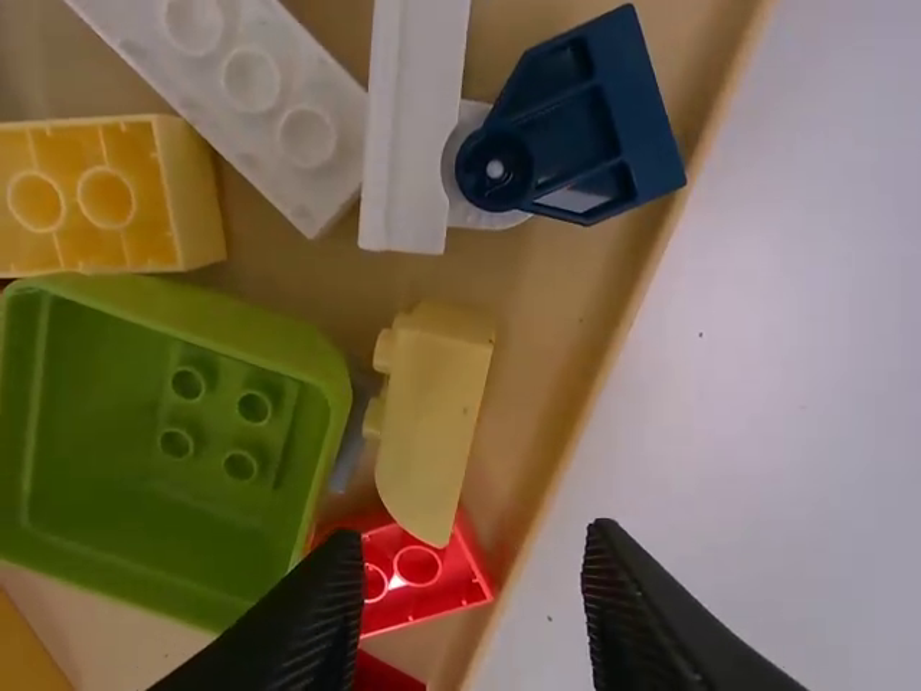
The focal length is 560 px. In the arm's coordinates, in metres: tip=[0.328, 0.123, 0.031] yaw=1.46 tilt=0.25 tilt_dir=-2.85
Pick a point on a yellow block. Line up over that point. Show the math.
Yellow block: at (108, 195)
Spot straight below the gripper: (496, 431)
Gap right in the image ≈ -0.081 m
Gap up in the image ≈ 0.061 m
Image right, in the arm's axes = (cos(yaw), sin(yaw)) = (cos(1.46), sin(1.46)) = (0.111, 0.994)
Image up, in the arm's axes = (-sin(yaw), cos(yaw)) = (-0.994, 0.111)
Move = gap right × image right + gap up × image up = -0.081 × (0.111, 0.994) + 0.061 × (-0.994, 0.111) = (-0.070, -0.074) m
New position = tip + move = (0.328, 0.123) + (-0.070, -0.074) = (0.258, 0.049) m
Length of the move = √((-0.070)² + (-0.074)²) = 0.102 m
Lined up before moving (within 0.02 m)? 0.102 ≥ 0.02, so no
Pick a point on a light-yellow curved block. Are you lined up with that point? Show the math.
Light-yellow curved block: at (433, 409)
Spot straight below the gripper: (496, 431)
Gap right in the image ≈ -0.011 m
Gap up in the image ≈ 0.017 m
Image right, in the arm's axes = (cos(yaw), sin(yaw)) = (cos(1.46), sin(1.46)) = (0.111, 0.994)
Image up, in the arm's axes = (-sin(yaw), cos(yaw)) = (-0.994, 0.111)
Move = gap right × image right + gap up × image up = -0.011 × (0.111, 0.994) + 0.017 × (-0.994, 0.111) = (-0.018, -0.009) m
New position = tip + move = (0.328, 0.123) + (-0.018, -0.009) = (0.310, 0.114) m
Length of the move = √((-0.018)² + (-0.009)²) = 0.02012 m
Lined up (within 0.02 m)? 0.02012 ≥ 0.02, so no
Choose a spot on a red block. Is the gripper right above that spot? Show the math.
Red block: at (419, 570)
Spot straight below the gripper: (496, 431)
Gap right in the image ≈ -0.020 m
Gap up in the image ≈ -0.037 m
Image right, in the arm's axes = (cos(yaw), sin(yaw)) = (cos(1.46), sin(1.46)) = (0.111, 0.994)
Image up, in the arm's axes = (-sin(yaw), cos(yaw)) = (-0.994, 0.111)
Move = gap right × image right + gap up × image up = -0.020 × (0.111, 0.994) + (-0.037) × (-0.994, 0.111) = (0.035, -0.024) m
New position = tip + move = (0.328, 0.123) + (0.035, -0.024) = (0.363, 0.099) m
Length of the move = √(0.035² + (-0.024)²) = 0.042 m
Lined up (within 0.02 m)? 0.042 ≥ 0.02, so no
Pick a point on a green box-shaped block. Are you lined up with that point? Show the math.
Green box-shaped block: at (164, 434)
Spot straight below the gripper: (496, 431)
Gap right in the image ≈ -0.078 m
Gap up in the image ≈ 0.005 m
Image right, in the arm's axes = (cos(yaw), sin(yaw)) = (cos(1.46), sin(1.46)) = (0.111, 0.994)
Image up, in the arm's axes = (-sin(yaw), cos(yaw)) = (-0.994, 0.111)
Move = gap right × image right + gap up × image up = -0.078 × (0.111, 0.994) + 0.005 × (-0.994, 0.111) = (-0.014, -0.077) m
New position = tip + move = (0.328, 0.123) + (-0.014, -0.077) = (0.314, 0.046) m
Length of the move = √((-0.014)² + (-0.077)²) = 0.078 m
Lined up (within 0.02 m)? 0.078 ≥ 0.02, so no
